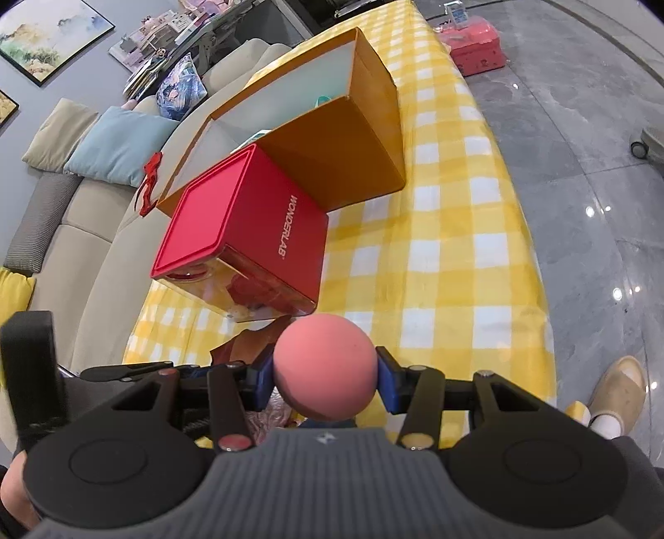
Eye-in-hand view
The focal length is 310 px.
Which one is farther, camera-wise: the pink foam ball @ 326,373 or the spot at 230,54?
The spot at 230,54
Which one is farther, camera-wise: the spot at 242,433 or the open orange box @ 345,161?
The open orange box @ 345,161
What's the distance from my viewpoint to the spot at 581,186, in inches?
20.8 inches
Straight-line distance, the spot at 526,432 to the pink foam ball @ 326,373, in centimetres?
8.1 centimetres
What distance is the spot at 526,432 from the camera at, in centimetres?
5.6 centimetres
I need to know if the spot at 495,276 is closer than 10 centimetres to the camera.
No
